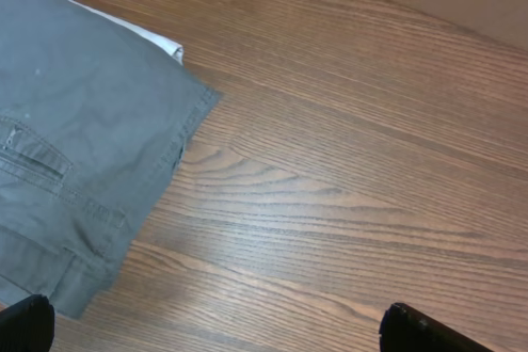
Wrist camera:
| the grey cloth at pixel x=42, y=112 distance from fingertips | 0.29 meters |
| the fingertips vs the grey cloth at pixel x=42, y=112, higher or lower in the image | lower |
